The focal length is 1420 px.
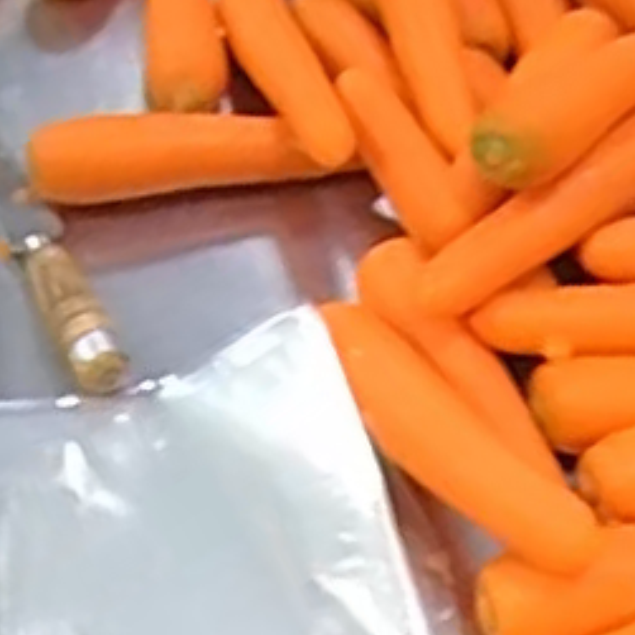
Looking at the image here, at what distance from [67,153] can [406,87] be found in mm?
182

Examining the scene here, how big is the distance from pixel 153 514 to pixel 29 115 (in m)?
0.289

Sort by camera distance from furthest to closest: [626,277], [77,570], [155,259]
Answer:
[155,259] → [626,277] → [77,570]

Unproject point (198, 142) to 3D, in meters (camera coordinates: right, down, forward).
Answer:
(-0.062, -0.091, 0.736)

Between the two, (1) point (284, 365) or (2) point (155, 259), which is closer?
(1) point (284, 365)

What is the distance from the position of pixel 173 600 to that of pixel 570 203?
0.253m

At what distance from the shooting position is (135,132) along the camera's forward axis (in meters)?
0.733

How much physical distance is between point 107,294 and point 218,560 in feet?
0.591

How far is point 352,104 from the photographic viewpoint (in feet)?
2.416

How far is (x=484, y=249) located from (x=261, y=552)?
0.168 meters

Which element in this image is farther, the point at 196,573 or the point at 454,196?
the point at 454,196

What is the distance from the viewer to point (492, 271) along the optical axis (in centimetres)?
64.2

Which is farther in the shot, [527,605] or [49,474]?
[49,474]

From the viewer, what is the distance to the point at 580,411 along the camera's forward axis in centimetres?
62.4

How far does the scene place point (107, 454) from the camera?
0.646 meters

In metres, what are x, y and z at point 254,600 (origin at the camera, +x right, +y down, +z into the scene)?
(-0.026, 0.116, 0.584)

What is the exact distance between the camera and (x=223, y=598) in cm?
58.8

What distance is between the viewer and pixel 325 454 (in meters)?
0.611

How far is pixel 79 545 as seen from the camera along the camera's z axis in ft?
2.009

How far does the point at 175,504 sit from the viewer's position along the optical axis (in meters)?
0.623

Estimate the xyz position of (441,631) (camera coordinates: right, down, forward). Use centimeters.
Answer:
(5.0, 12.7, 58.0)

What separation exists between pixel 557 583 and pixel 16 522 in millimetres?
230

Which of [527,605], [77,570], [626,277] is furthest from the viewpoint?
[626,277]
